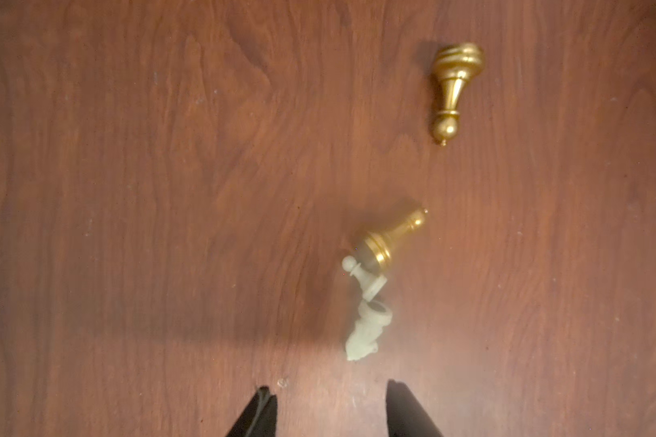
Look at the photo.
what side of the white pawn at <370, 282> is the gripper on, horizontally speaking, in this image? Answer: left
The gold pawn at <459, 60> moves left: farther from gripper? Return a boolean. Answer: false
With the white pawn at <370, 282> as the fixed target, is the gold pawn at <459, 60> moved down or up in the image? Answer: down
